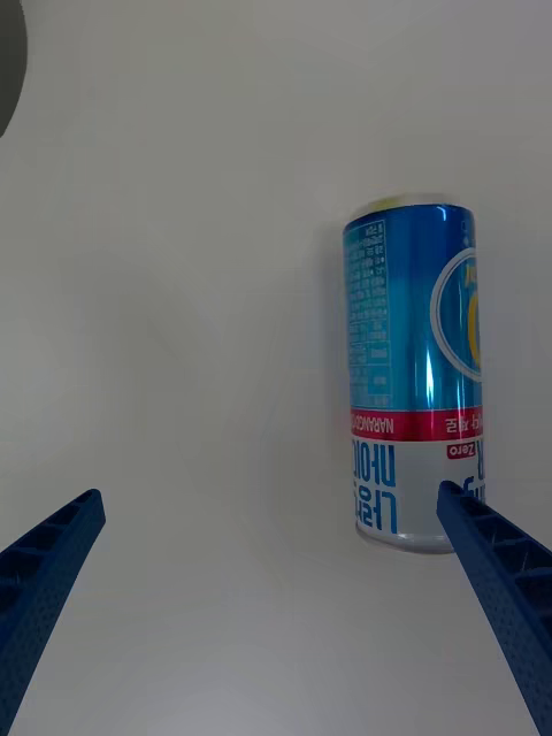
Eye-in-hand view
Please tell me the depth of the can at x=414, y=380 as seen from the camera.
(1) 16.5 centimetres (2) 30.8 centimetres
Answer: 1
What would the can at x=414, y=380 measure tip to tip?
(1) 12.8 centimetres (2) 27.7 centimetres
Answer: 1
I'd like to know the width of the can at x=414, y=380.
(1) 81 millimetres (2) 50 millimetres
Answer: 2
